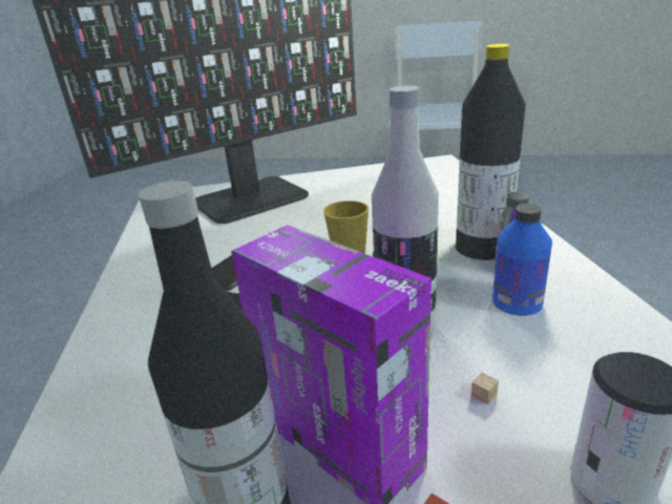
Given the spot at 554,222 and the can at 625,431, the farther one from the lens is the spot at 554,222.
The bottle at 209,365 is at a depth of 0.303 m.
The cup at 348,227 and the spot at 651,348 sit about 0.414 m from each other.
